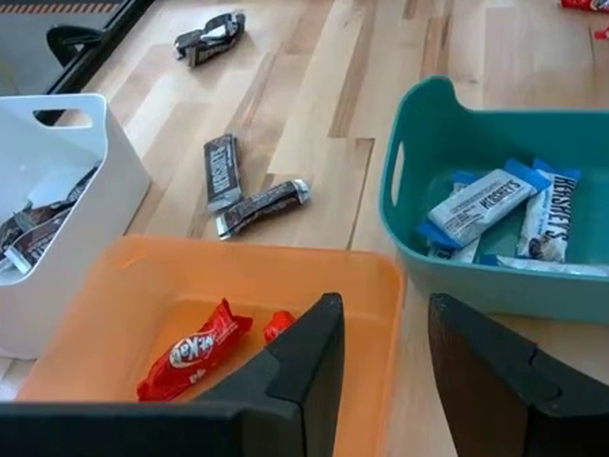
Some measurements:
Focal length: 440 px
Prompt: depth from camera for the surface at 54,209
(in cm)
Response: 38.4cm

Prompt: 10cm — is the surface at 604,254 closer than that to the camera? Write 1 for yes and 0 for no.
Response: 0

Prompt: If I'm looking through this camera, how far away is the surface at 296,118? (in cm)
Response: 41.2cm

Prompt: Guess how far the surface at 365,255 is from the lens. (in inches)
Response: 8.9in

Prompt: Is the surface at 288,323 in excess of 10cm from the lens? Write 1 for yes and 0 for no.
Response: 1

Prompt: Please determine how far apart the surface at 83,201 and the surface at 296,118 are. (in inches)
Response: 7.5in

